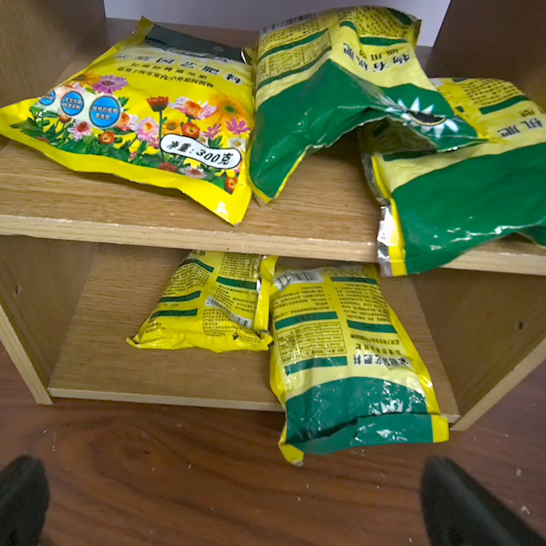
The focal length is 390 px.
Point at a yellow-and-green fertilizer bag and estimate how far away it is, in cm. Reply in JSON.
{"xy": [351, 383], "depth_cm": 26.6}
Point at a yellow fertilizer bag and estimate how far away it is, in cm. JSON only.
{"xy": [213, 307], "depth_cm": 28.4}
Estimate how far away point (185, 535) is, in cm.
23.9
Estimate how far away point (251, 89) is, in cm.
21.9
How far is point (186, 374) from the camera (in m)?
0.29
